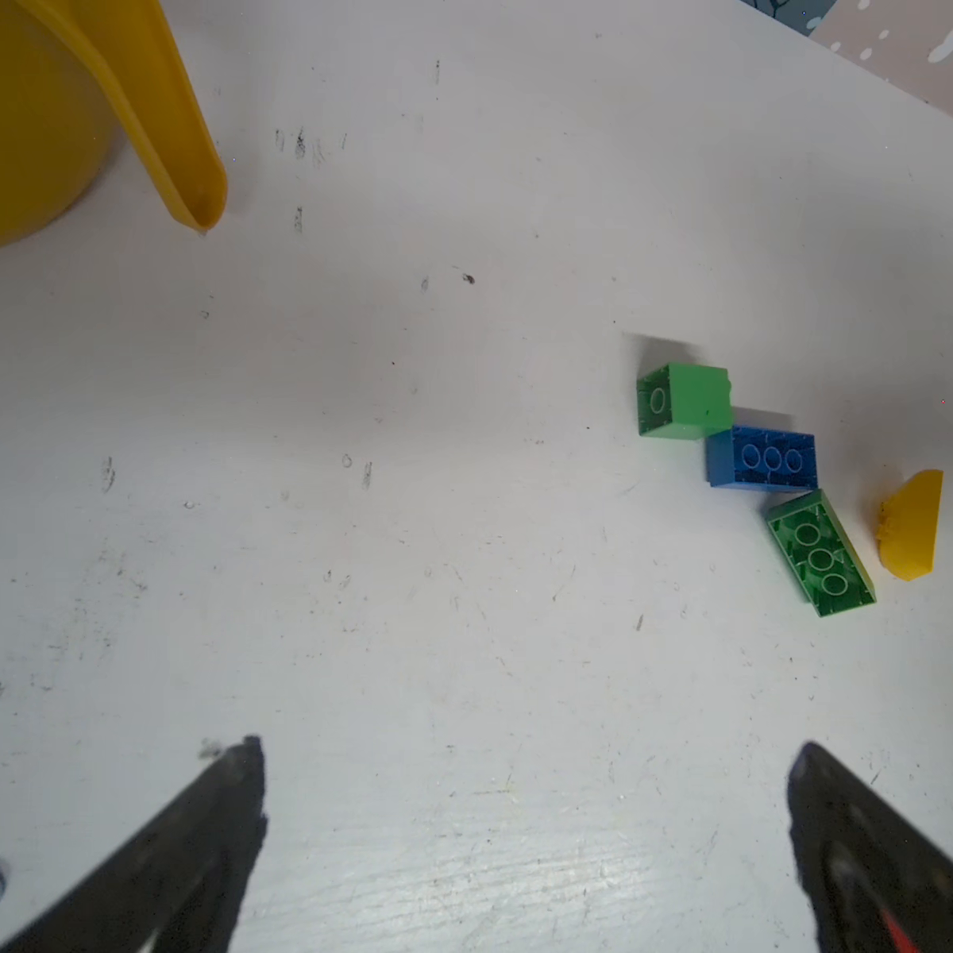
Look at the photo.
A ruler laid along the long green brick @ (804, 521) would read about 7.0 cm.
